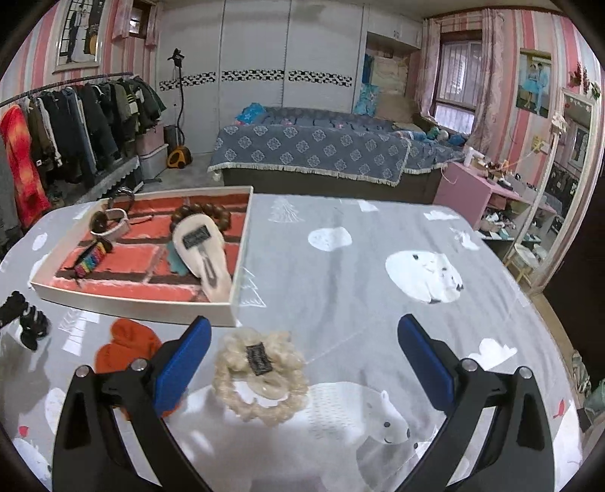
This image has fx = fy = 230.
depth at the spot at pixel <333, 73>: 259.8 centimetres
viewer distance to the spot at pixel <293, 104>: 287.1 centimetres
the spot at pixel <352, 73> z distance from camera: 260.6 centimetres
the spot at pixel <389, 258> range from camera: 28.6 centimetres
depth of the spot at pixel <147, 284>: 22.7 centimetres
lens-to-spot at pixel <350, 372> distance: 16.9 centimetres
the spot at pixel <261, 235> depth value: 31.6 centimetres
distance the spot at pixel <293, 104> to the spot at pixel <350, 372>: 345.6 centimetres
